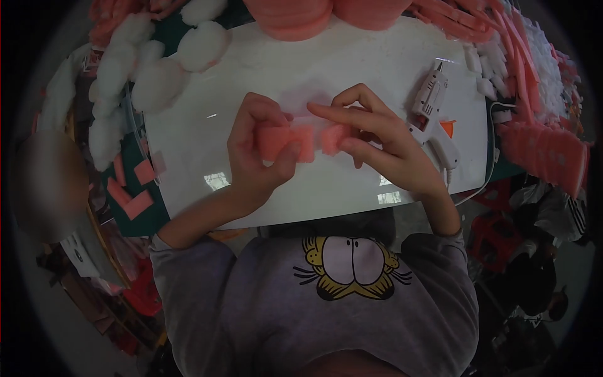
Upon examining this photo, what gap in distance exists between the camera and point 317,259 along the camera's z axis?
0.879ft

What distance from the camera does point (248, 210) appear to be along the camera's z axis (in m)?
0.207

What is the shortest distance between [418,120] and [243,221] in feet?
0.956

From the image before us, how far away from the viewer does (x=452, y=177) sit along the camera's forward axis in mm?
257

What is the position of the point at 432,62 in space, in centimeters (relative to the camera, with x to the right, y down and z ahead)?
(19.2, -19.5, 19.8)

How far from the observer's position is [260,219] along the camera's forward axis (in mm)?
284

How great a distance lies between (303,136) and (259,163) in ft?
0.165

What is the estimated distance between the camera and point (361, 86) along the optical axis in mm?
159

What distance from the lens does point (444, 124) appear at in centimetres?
21.5

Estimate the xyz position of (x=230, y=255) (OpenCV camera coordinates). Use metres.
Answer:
(-0.134, 0.115, 0.309)

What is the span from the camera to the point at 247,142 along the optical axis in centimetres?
15.6

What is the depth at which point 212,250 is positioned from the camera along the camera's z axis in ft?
0.939

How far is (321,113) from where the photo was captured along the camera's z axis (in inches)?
6.17

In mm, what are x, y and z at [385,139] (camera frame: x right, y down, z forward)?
(67, -43, 149)
